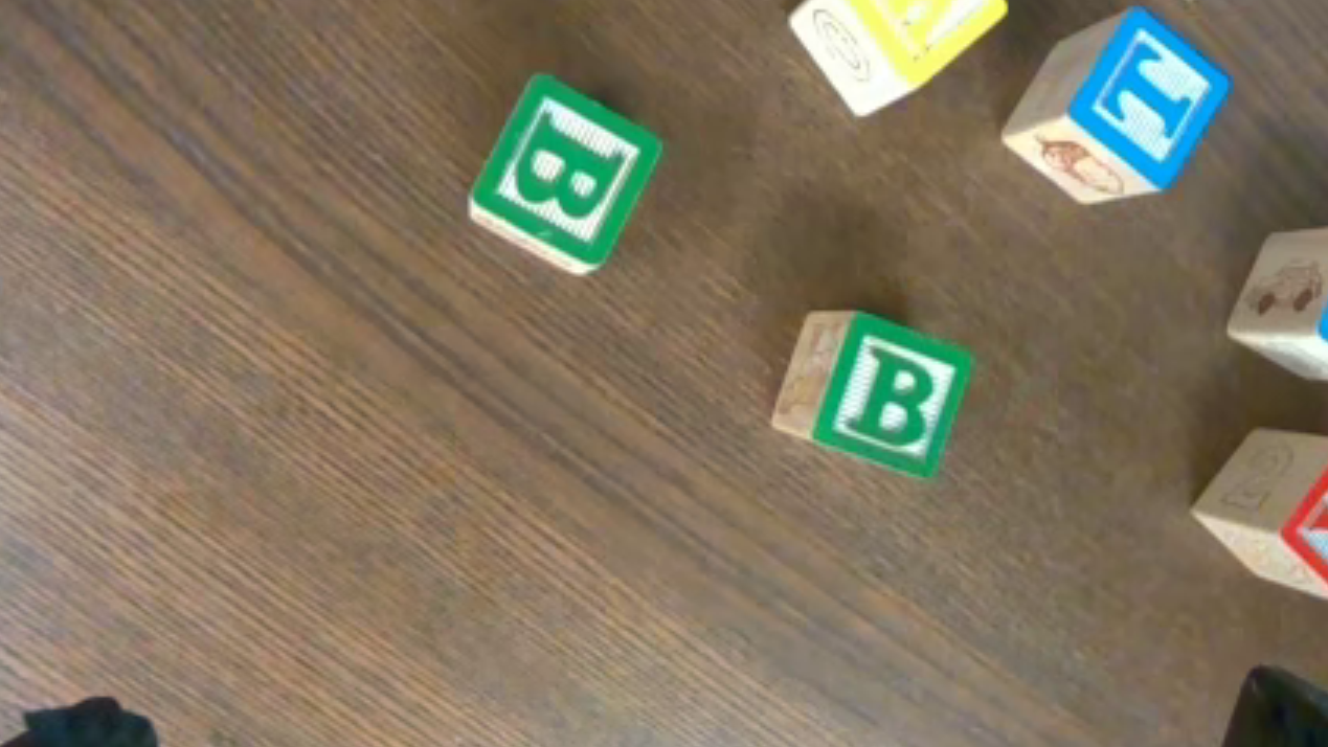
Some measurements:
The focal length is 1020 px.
**Question:** How wide does the green cube at (576, 155) measure in centimeters? A rough figure will do. Leave out the unit.
**Answer:** 3

**Question:** Distance, the green cube at (576, 155) to the red-faced cube at (1307, 513) in centimeters? A rough figure will do. Leave out the unit.
**Answer:** 19

**Question:** Camera-to-green cube at (576, 155) range in centimeters? A rough figure will do. Leave out the unit.
**Answer:** 21

